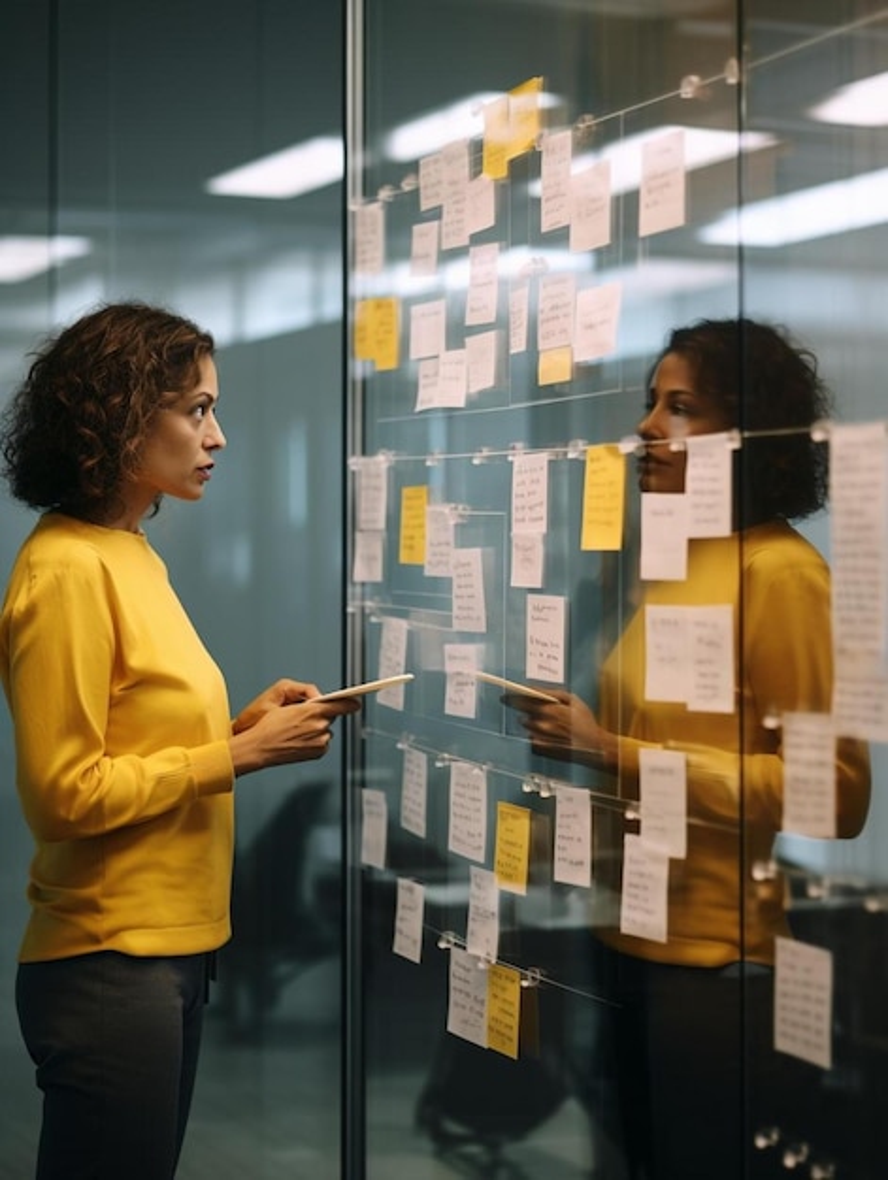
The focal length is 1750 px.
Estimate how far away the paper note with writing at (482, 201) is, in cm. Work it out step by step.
Endpoints: (480, 174), (480, 232)
True size ≈ 9.3 cm
Size in pixels = 232 - 174 = 58 px
Distance = focal length * true size / size in pixels = 1750 * 9.3 / 58 = 280.6 cm
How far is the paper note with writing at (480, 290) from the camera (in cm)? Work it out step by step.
Endpoints: (486, 243), (480, 325)
True size ≈ 13.1 cm
Size in pixels = sqrt((486 - 480)^2 + (325 - 243)^2) = 82 px
Distance = focal length * true size / size in pixels = 1750 * 13.1 / 82 = 279.6 cm
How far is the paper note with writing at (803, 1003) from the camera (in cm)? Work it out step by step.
Endpoints: (803, 942), (801, 1061)
True size ≈ 14.1 cm
Size in pixels = sqrt((803 - 801)^2 + (1061 - 942)^2) = 119 px
Distance = focal length * true size / size in pixels = 1750 * 14.1 / 119 = 207.4 cm
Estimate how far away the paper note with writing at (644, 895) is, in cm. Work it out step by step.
Endpoints: (641, 835), (638, 938)
True size ≈ 14.0 cm
Size in pixels = sqrt((641 - 638)^2 + (938 - 835)^2) = 103 px
Distance = focal length * true size / size in pixels = 1750 * 14.0 / 103 = 237.9 cm
